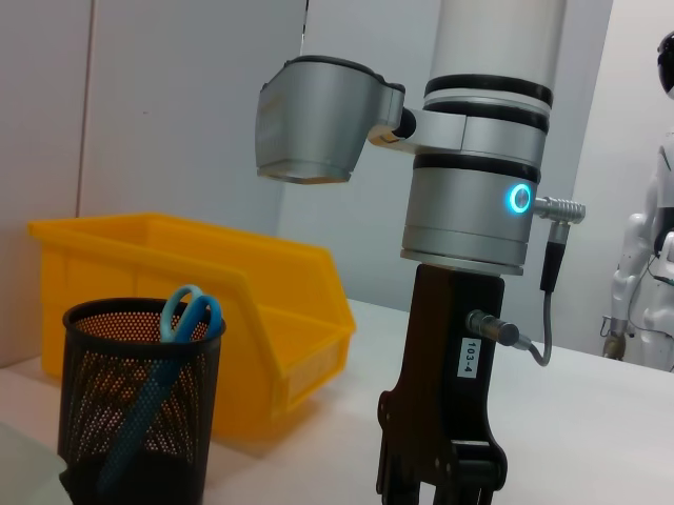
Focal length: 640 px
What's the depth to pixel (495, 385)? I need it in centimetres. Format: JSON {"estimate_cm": 62.2}
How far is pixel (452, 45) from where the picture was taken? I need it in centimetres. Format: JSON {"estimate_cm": 28.4}
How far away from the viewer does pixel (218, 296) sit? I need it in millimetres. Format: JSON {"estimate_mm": 420}
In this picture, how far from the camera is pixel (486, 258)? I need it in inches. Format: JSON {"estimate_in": 11.0}
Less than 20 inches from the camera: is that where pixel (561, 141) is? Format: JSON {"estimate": false}
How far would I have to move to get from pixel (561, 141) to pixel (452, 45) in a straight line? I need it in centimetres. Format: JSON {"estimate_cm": 63.9}
